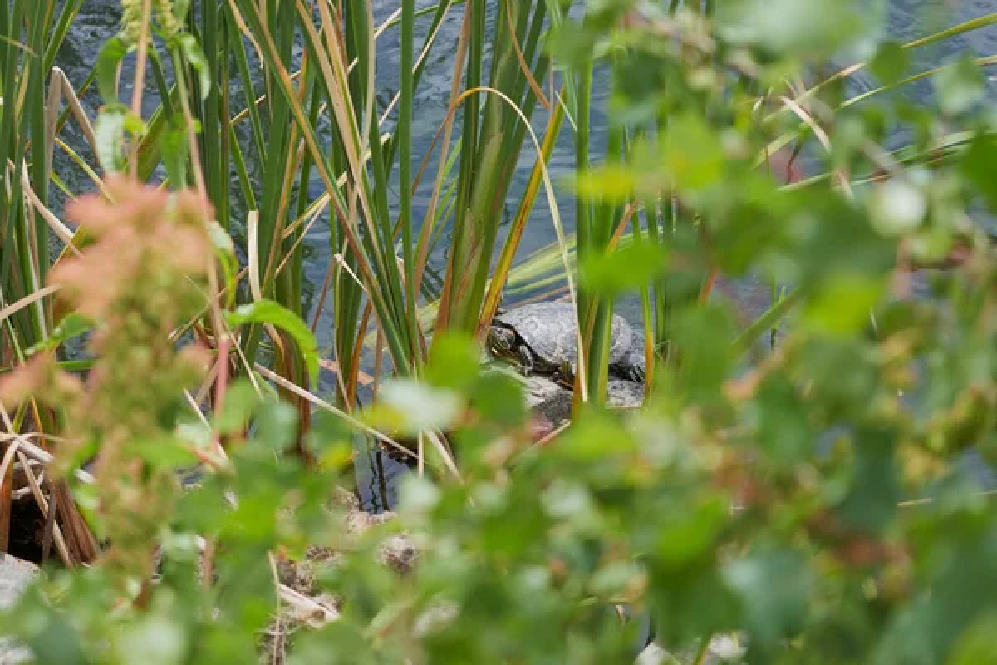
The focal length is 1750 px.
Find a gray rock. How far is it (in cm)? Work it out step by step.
Pixel: (562, 398)
Opposite edges: (527, 399), (642, 394)
Size in the image = √((642 − 527)² + (399 − 394)²) = 115 px
Actual size ≈ 13.6 cm
Distance from the camera = focal length × actual size / size in the image = 1750 × 13.6 / 115 = 207.0 cm
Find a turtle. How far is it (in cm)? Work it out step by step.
Pixel: (559, 341)
Opposite edges: (489, 330), (643, 356)
Size in the image = √((643 − 489)² + (356 − 330)²) = 156 px
Actual size ≈ 19.3 cm
Distance from the camera = focal length × actual size / size in the image = 1750 × 19.3 / 156 = 216.5 cm
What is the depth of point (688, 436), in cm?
90.3
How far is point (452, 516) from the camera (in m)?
0.908
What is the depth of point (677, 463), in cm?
90.0
